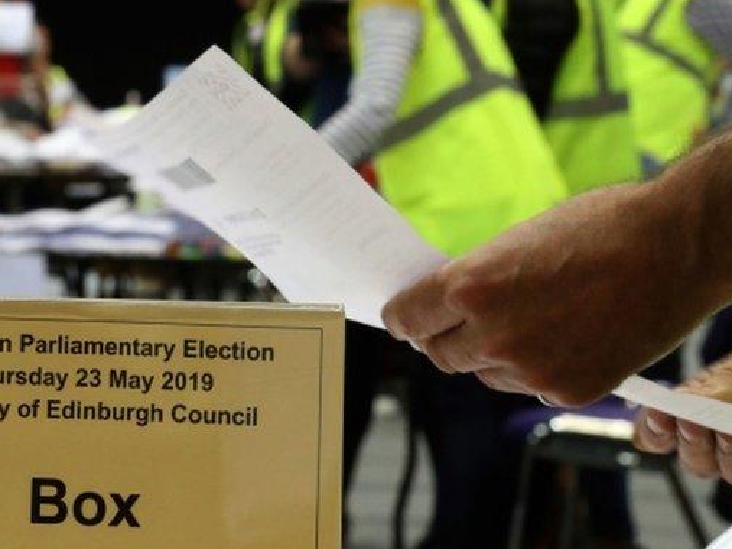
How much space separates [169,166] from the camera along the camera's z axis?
3.32 ft

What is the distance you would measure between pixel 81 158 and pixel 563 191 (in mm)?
3317

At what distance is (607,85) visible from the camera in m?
4.29

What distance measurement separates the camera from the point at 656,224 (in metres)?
0.93

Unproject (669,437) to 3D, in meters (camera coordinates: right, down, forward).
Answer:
(0.18, 0.10, 1.20)

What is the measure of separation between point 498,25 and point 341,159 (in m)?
3.40

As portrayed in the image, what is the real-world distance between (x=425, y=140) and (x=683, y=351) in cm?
233

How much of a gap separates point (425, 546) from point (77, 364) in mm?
3381

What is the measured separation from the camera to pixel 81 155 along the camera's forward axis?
7.04m

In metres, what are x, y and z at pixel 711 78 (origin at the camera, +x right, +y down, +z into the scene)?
(1.03, -0.58, 6.02)

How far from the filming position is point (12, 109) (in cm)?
833

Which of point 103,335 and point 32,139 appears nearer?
point 103,335

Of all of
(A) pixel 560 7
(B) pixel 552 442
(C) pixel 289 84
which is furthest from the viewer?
(C) pixel 289 84

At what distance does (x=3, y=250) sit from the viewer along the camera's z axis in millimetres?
4409

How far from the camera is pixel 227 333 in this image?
919mm

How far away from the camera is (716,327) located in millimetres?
3849

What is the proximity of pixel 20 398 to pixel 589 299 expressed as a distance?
27 centimetres

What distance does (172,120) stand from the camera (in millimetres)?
944

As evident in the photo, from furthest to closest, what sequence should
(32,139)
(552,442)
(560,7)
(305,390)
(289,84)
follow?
1. (32,139)
2. (289,84)
3. (560,7)
4. (552,442)
5. (305,390)

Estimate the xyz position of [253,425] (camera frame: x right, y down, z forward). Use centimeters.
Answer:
(-5, 7, 91)

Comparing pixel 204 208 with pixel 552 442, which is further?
pixel 552 442

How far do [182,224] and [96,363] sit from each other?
11.6 ft
